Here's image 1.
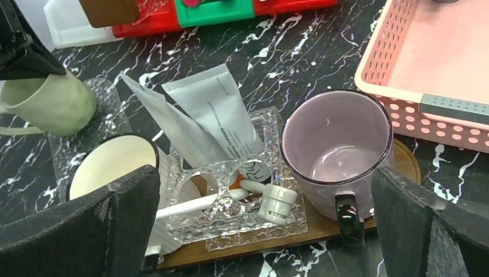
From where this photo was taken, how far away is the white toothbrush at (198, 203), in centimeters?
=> 30.9
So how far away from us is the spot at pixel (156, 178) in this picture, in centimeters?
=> 15.0
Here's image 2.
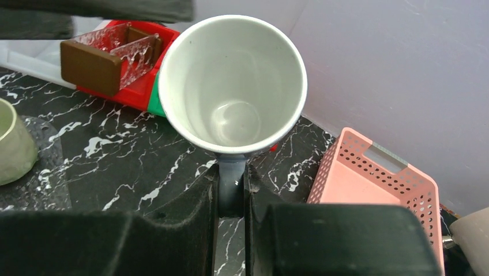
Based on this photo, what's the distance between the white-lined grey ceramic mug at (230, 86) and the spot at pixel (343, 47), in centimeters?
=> 41.1
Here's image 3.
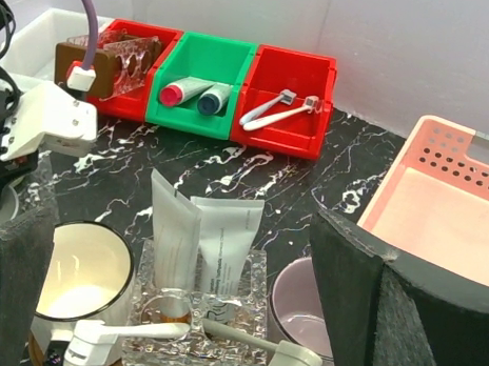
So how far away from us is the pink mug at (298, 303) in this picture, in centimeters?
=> 40.7
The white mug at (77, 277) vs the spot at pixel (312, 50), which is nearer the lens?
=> white mug at (77, 277)
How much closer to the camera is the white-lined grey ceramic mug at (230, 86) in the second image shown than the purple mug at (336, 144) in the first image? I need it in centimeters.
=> 21.9
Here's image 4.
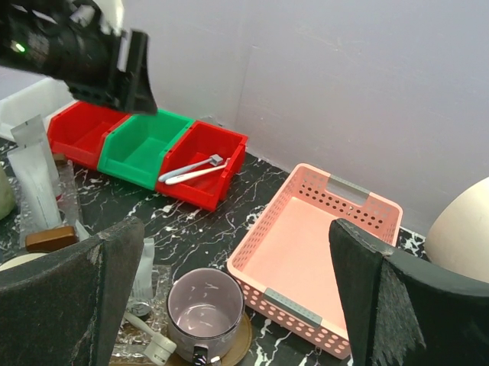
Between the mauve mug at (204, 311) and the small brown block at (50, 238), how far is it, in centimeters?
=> 23.0
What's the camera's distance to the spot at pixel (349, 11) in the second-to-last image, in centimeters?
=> 67.1
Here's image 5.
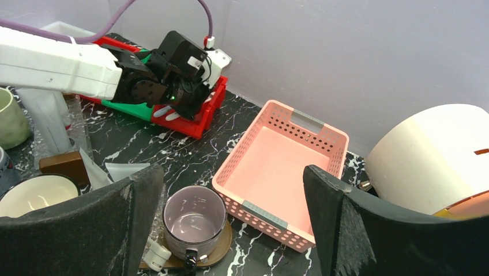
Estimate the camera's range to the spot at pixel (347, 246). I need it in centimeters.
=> 8.7
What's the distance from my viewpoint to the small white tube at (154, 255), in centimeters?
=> 24.9
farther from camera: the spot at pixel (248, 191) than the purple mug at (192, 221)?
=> Yes.
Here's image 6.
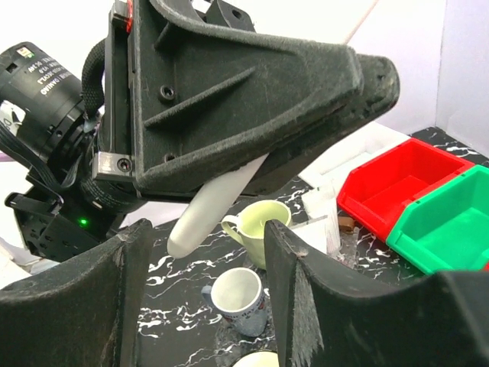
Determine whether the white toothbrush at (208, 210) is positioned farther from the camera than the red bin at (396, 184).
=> No.
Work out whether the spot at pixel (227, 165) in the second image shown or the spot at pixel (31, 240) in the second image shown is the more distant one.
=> spot at pixel (227, 165) in the second image shown
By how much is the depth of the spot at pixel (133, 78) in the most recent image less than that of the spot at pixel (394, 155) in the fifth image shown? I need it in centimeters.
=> 32.4
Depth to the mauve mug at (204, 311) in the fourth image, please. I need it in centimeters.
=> 44.2
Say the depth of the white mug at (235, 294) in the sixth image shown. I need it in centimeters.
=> 45.9
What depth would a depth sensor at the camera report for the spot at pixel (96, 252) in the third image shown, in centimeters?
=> 34.9
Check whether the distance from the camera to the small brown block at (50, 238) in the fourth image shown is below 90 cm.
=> Yes.
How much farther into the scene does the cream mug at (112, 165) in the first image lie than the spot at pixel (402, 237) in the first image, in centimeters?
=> 25.6
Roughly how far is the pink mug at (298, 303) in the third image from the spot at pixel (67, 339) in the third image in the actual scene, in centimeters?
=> 19.6
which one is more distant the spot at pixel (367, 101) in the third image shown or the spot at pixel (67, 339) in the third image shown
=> spot at pixel (367, 101) in the third image shown
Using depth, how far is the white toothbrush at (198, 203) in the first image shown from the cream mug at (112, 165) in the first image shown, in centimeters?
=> 10.2
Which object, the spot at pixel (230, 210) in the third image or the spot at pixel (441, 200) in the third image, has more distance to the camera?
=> spot at pixel (441, 200) in the third image
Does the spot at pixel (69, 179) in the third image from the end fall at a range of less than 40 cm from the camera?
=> No.
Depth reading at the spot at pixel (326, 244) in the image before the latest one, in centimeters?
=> 10.9
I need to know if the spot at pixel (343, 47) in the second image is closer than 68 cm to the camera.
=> Yes.
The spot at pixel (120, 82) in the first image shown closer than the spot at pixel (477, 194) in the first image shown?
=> No.
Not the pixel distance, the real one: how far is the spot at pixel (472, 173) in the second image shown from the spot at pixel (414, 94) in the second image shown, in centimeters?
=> 22.0
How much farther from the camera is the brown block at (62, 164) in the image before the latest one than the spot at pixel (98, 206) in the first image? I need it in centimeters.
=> 29.0
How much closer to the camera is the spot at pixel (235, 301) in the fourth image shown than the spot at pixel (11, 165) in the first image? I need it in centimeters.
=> 20.6
